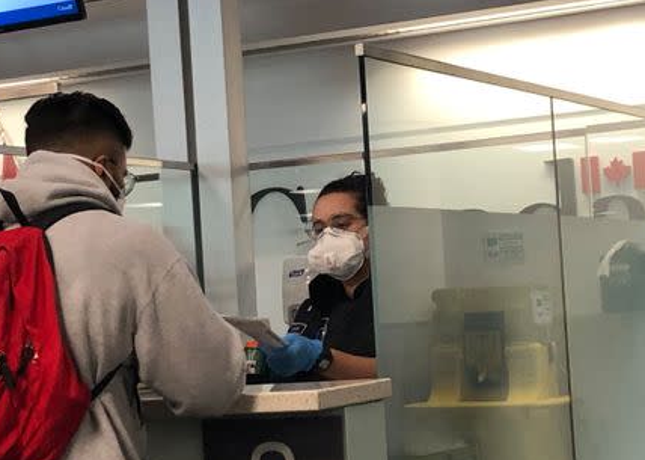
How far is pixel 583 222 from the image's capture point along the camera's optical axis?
4.30 meters

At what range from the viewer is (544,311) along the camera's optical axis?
4.00 m

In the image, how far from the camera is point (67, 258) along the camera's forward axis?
231 centimetres

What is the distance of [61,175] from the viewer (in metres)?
2.40

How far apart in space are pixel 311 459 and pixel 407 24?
5023 millimetres

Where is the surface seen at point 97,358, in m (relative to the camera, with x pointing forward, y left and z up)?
(2.31, 0.31, -0.18)

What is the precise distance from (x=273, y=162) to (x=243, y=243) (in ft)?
10.5

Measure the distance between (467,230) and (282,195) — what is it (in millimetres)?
4552

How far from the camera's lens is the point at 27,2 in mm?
5516

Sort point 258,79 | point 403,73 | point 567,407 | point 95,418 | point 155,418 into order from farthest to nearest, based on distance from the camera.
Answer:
point 258,79, point 567,407, point 403,73, point 155,418, point 95,418

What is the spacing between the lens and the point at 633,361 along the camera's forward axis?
15.0ft

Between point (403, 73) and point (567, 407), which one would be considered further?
point (567, 407)

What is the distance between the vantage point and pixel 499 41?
303 inches

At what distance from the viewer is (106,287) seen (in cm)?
230

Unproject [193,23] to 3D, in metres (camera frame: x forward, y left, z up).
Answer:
(4.70, 0.37, 0.59)

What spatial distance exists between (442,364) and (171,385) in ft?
4.19

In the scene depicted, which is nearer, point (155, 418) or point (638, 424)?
point (155, 418)

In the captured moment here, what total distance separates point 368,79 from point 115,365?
43.0 inches

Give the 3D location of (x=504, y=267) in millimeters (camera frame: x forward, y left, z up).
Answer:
(3827, -423, -88)

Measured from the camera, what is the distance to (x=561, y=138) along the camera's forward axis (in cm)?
421

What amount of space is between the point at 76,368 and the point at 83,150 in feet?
1.26

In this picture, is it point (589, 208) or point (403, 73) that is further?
point (589, 208)

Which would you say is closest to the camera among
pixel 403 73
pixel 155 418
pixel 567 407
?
pixel 155 418
